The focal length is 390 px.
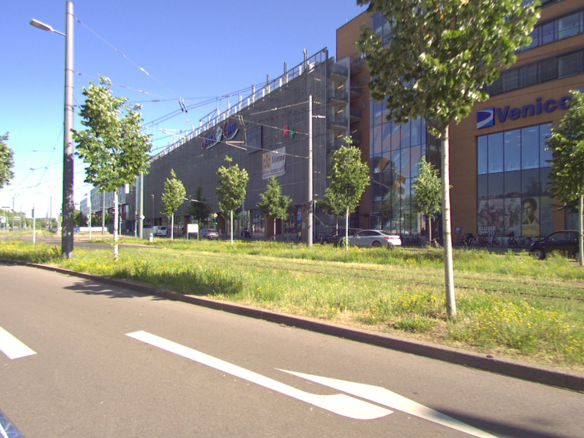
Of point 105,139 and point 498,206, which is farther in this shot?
point 498,206

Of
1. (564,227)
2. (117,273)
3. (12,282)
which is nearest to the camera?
(117,273)

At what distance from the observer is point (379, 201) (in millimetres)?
44217

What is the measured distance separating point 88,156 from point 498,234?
34802 mm

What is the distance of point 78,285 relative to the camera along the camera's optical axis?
33.9 feet

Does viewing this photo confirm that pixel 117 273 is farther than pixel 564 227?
No

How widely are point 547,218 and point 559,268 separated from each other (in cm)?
2331

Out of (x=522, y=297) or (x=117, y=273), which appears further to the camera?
(x=117, y=273)

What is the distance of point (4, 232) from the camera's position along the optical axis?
254 ft

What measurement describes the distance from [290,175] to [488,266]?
41.8 meters

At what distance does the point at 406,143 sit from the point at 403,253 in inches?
1061

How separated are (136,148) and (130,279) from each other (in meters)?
4.99

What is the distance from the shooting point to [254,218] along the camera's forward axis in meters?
65.9

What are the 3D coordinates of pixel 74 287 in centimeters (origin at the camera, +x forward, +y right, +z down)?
(990, -534, 165)

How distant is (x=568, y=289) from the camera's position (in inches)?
386

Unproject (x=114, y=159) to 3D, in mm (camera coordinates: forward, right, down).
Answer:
(13373, -5904, -1936)

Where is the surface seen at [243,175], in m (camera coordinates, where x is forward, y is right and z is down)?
(29.86, -3.63, -3.16)

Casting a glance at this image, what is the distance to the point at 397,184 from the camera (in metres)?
41.3

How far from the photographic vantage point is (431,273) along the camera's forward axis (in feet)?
45.0

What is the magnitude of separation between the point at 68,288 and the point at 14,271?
5.80 metres

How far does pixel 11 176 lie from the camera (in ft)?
71.0

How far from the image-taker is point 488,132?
36514 millimetres

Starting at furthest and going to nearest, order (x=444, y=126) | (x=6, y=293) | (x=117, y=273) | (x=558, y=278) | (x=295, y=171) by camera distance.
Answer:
(x=295, y=171)
(x=558, y=278)
(x=117, y=273)
(x=6, y=293)
(x=444, y=126)
